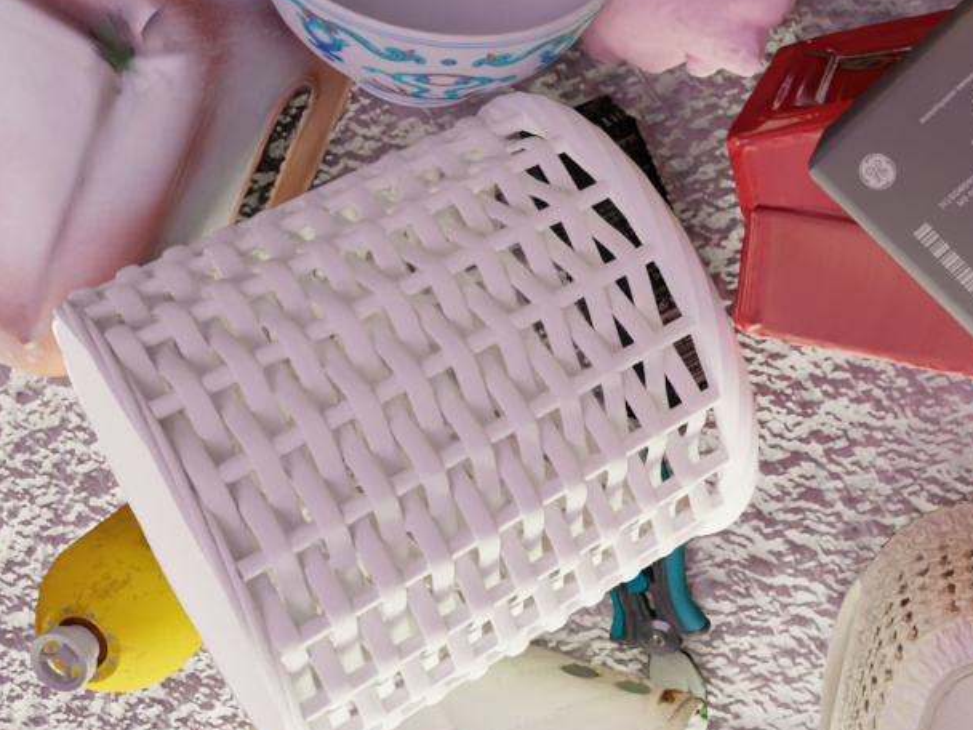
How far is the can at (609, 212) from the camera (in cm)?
61.9
